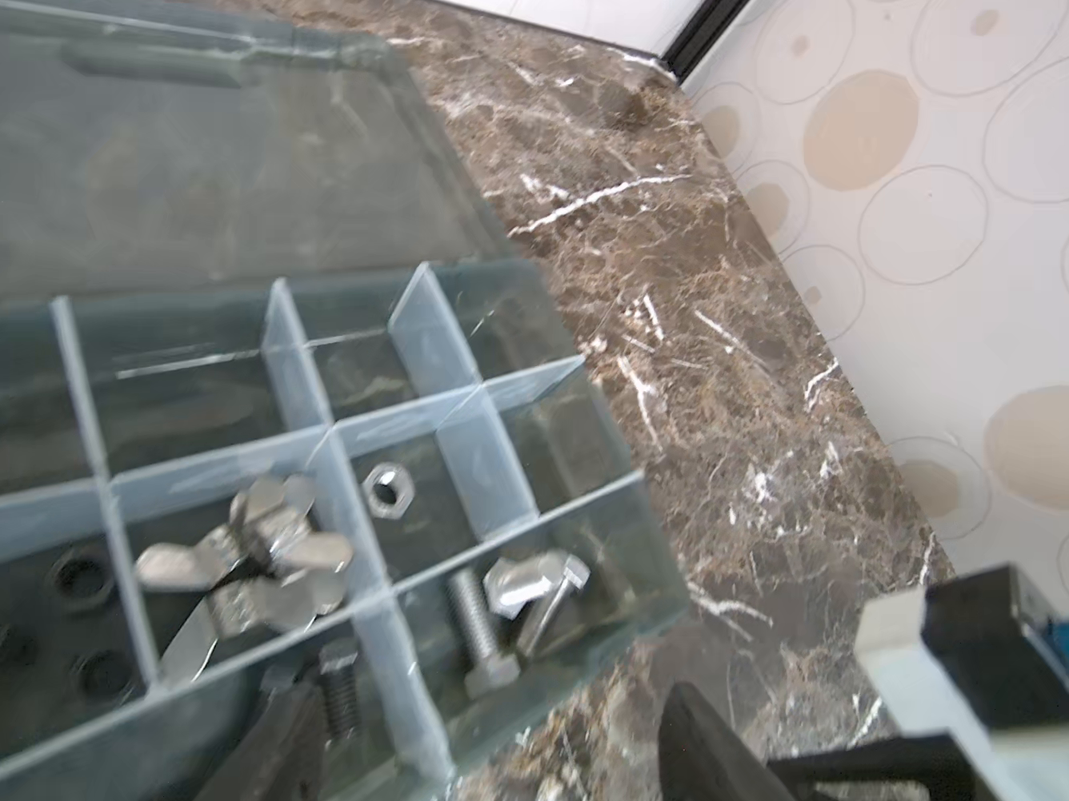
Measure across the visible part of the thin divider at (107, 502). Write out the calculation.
Real size ≈ 12.5 cm
Edge pixels: (56, 297), (155, 694)
Size in pixels = √((155 - 56)² + (694 - 297)²) = 409 px
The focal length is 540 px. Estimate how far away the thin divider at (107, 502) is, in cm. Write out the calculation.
Distance = focal length · real size / size in pixels = 540 · 12.5 / 409 = 16.5 cm
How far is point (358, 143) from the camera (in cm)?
35.0
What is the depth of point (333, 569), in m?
0.209
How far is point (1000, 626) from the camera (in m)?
0.142
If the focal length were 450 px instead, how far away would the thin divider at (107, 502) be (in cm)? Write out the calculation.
Distance = focal length · real size / size in pixels = 450 · 12.5 / 409 = 13.8 cm
